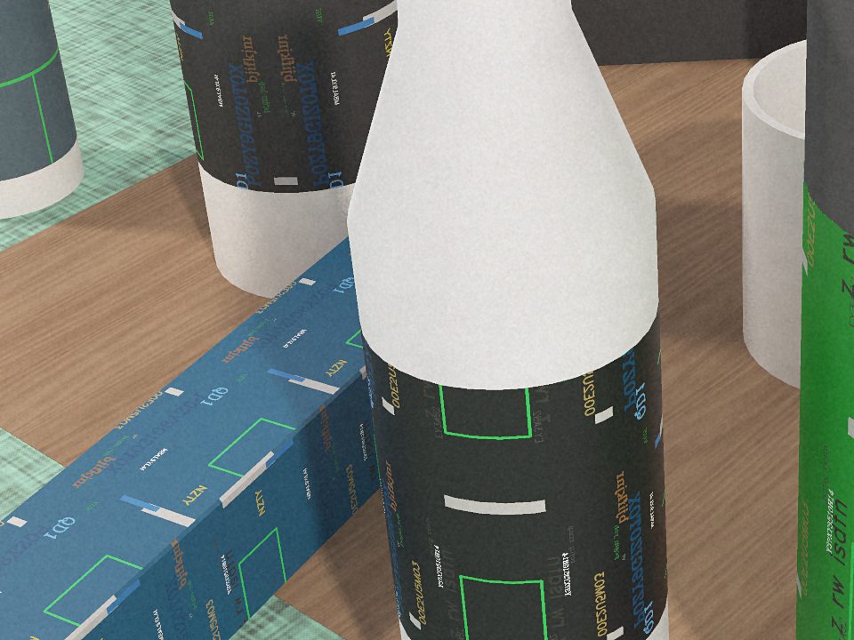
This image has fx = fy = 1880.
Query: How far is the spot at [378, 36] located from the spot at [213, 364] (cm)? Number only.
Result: 12.5
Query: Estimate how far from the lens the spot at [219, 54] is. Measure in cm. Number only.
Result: 56.9
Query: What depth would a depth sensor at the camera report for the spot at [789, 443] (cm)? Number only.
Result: 52.2
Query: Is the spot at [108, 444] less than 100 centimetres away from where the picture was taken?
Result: Yes
